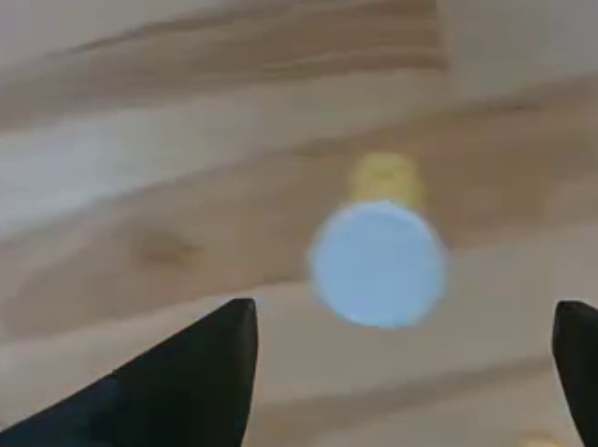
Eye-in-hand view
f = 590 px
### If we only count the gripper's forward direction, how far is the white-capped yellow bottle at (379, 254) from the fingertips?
Estimated 10 mm.

